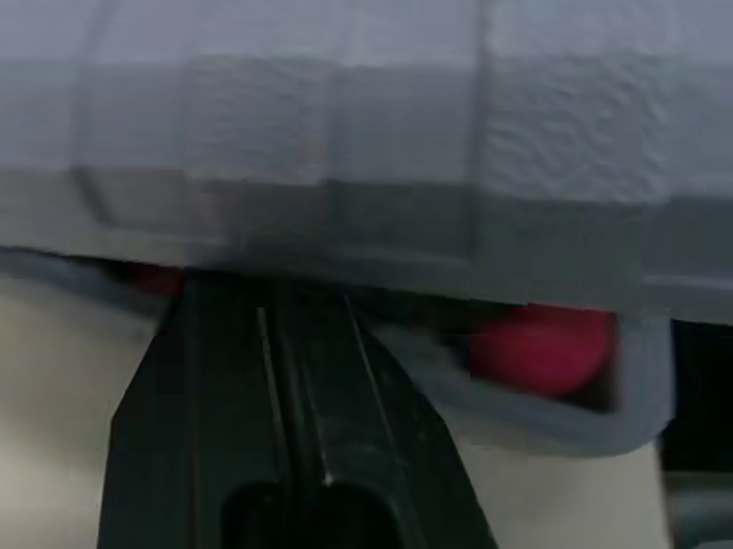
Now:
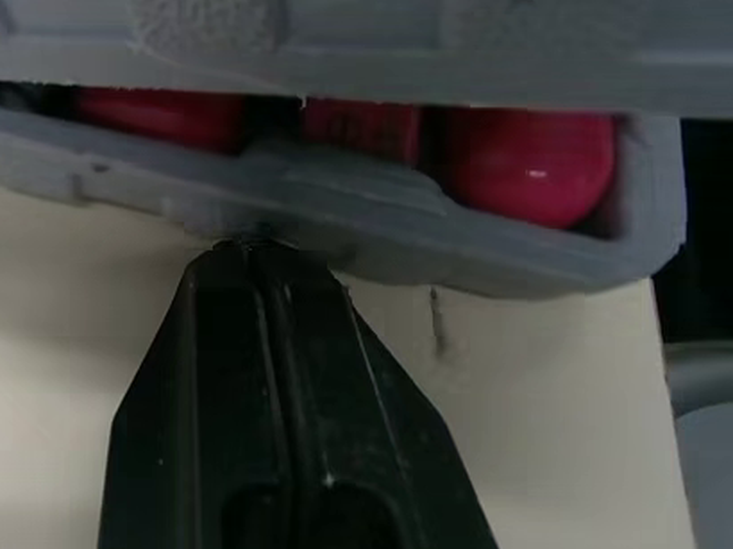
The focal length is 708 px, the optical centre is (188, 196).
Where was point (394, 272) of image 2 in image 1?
hidden
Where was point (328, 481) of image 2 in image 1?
on the gripper
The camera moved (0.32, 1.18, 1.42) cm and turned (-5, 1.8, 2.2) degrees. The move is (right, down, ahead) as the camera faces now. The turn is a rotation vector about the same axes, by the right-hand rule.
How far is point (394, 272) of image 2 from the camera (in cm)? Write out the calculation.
In image 1: hidden, so can't triangulate
Depth ~ 9.5 cm
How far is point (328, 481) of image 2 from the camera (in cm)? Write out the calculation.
In image 1: it moves with the camera, so can't triangulate
Depth ~ 5.6 cm
